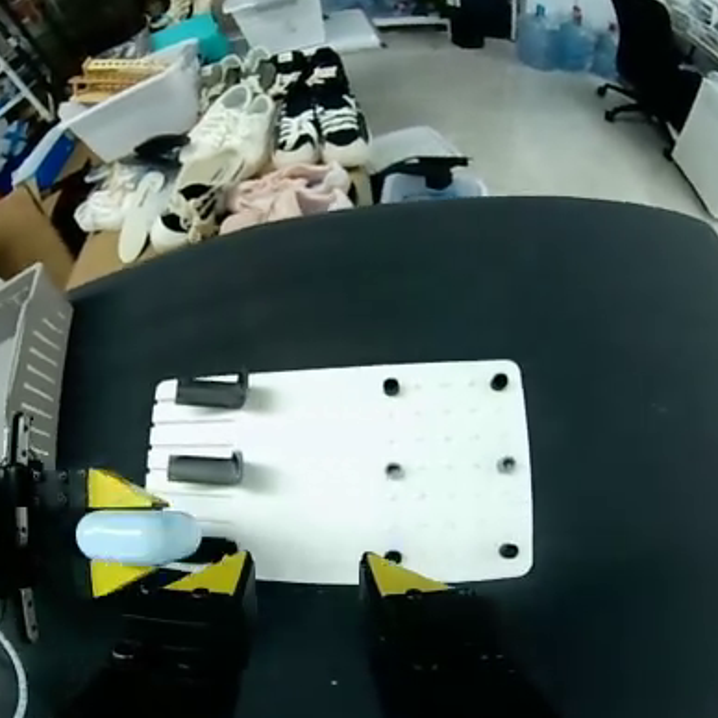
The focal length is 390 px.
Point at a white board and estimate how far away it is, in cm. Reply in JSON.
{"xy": [319, 435], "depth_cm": 28.6}
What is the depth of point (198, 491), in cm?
29.4
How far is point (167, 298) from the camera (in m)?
0.371
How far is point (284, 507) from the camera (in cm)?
27.6
